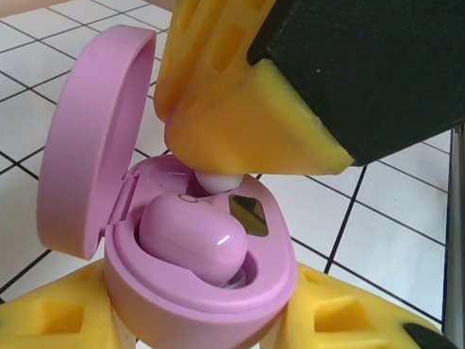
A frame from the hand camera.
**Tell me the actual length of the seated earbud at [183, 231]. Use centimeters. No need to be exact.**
2 centimeters

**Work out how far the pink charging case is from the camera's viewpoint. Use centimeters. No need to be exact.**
7 centimeters

